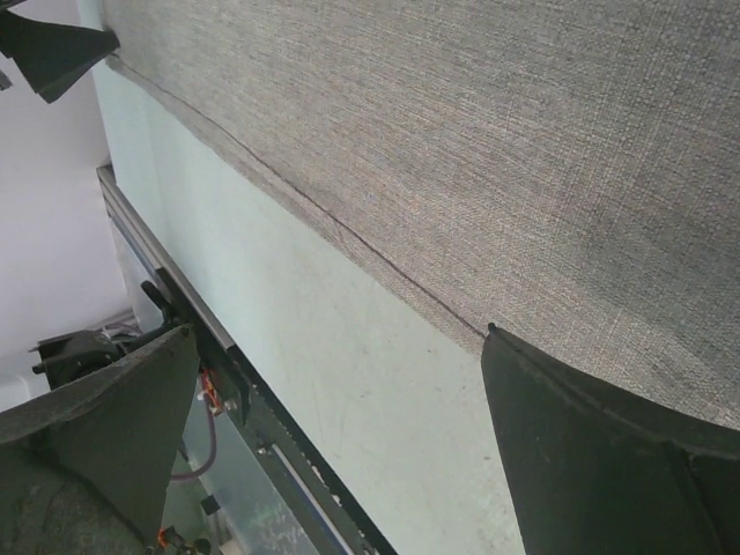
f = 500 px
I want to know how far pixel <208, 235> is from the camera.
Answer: The range from the camera to pixel <208, 235> is 0.401 metres.
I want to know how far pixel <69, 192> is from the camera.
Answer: The range from the camera to pixel <69, 192> is 0.655 metres.
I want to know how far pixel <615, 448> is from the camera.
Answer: The range from the camera to pixel <615, 448> is 0.079 metres.
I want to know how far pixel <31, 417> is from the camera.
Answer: The range from the camera to pixel <31, 417> is 0.078 metres.
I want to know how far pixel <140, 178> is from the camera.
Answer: The range from the camera to pixel <140, 178> is 0.504 metres.
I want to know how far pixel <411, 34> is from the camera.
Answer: The range from the camera to pixel <411, 34> is 0.169 metres.
